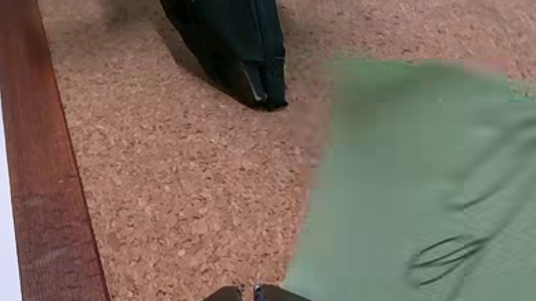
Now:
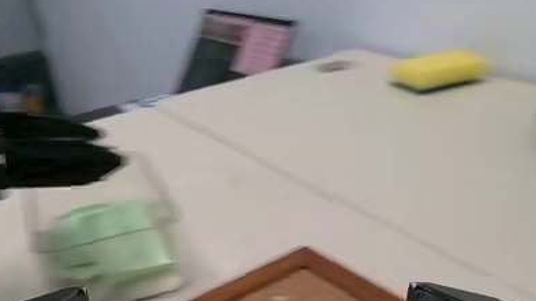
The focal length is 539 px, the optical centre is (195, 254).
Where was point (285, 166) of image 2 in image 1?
out of view
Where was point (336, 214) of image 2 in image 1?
out of view
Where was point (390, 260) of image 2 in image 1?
out of view
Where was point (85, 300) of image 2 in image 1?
on the gripper
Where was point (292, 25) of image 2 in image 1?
out of view
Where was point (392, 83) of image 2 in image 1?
out of view
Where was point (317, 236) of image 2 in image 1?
out of view
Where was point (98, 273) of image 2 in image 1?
out of view
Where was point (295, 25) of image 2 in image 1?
out of view
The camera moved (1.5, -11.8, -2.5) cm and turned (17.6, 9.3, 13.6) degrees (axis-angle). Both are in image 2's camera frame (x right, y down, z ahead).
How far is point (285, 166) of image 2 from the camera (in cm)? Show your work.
Match in image 1: out of view, so can't triangulate
Estimated depth ~ 52.3 cm
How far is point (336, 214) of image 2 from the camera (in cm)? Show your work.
Match in image 1: out of view, so can't triangulate
Estimated depth ~ 43.2 cm
